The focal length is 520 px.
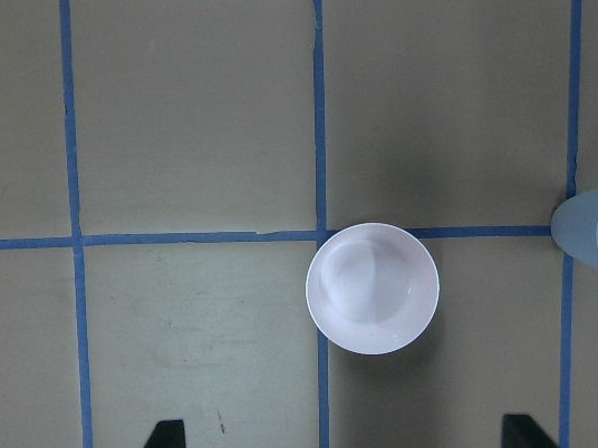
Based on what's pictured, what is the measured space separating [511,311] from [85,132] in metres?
0.45

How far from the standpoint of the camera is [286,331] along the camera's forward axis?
1.673ft

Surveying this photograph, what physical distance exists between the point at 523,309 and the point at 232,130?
0.33m

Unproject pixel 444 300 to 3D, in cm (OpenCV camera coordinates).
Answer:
(14.3, 7.5, 50.4)

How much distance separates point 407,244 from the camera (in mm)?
477

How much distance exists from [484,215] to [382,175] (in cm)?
10.7

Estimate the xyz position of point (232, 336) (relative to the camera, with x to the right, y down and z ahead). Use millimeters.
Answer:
(-66, 112, 512)

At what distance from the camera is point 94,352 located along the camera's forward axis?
51.6 cm

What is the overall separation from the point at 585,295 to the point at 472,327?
0.11 metres

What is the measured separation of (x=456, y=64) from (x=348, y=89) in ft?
0.34

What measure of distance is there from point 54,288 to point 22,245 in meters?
0.05

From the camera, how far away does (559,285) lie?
50.1cm

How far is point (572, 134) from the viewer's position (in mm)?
492

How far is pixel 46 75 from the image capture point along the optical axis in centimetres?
50.1

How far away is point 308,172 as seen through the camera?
19.71 inches

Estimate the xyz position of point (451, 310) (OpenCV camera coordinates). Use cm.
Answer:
(15.0, 8.5, 50.5)

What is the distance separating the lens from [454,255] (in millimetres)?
502

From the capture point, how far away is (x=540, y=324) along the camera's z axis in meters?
0.50
